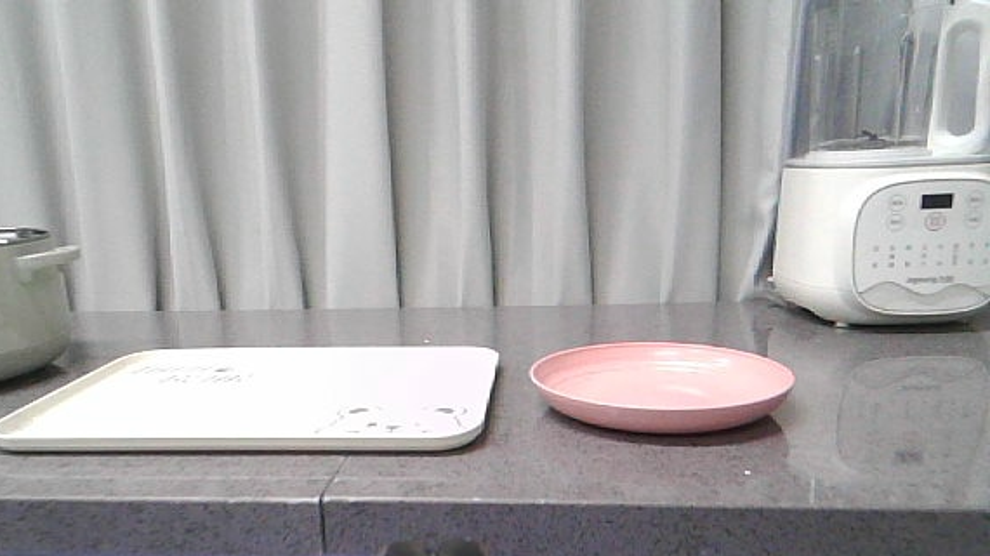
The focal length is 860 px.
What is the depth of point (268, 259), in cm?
115.1
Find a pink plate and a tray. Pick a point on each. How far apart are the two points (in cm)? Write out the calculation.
Pink plate: pixel (633, 386), depth ≈ 71.1 cm
Tray: pixel (193, 398), depth ≈ 74.3 cm
Gap in the image plane ≈ 37.1 cm
Depth gap = 74.3 - 71.1 = 3.2 cm
Straight-line distance = √(gap in the image plane² + depth gap²) = √(37.1² + 3.2²) = 37.2 cm
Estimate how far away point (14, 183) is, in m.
1.177
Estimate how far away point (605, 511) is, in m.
0.513
